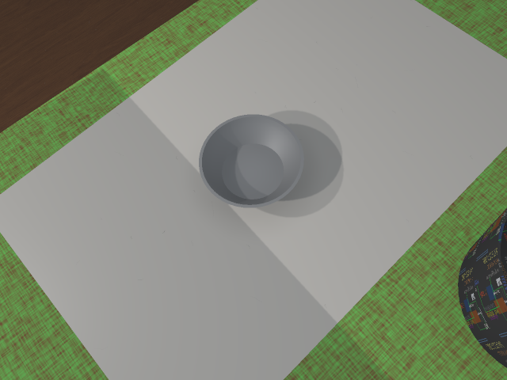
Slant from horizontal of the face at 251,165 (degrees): 0
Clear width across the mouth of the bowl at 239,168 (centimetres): 11.0
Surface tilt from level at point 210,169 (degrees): 57
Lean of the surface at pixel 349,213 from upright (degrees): 90
